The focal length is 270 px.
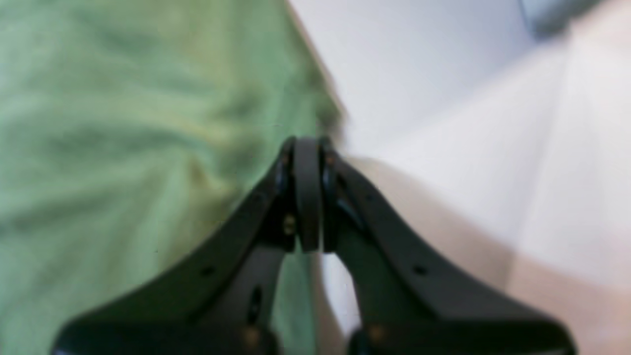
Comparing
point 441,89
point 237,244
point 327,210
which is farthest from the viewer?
point 441,89

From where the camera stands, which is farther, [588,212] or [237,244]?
[588,212]

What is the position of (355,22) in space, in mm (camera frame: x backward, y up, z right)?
(-141, 81, 21)

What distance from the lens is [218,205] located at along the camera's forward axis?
4.89 inches

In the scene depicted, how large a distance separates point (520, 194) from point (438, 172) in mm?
38

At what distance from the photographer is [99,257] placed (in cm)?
12.6

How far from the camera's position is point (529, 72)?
133 mm

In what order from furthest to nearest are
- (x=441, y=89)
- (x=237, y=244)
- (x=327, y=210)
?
(x=441, y=89) → (x=327, y=210) → (x=237, y=244)

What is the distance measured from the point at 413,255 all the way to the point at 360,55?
110 millimetres

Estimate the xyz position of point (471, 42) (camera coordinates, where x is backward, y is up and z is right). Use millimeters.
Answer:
(-137, 69, 79)

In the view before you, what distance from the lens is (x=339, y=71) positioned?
0.445ft

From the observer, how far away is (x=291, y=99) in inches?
5.25

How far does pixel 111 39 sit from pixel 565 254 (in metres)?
0.24

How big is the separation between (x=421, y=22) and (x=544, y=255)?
0.411 feet

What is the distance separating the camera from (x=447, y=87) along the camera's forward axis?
0.435 feet

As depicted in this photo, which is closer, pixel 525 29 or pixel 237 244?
pixel 237 244

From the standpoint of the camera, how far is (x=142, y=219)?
0.418ft

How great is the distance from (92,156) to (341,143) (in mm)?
124

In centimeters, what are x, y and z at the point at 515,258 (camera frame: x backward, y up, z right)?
(-11.7, -3.5, 8.7)

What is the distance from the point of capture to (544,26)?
130 millimetres

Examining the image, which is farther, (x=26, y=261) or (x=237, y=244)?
(x=26, y=261)

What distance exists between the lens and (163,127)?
0.434ft

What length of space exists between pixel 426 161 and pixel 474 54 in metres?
0.06
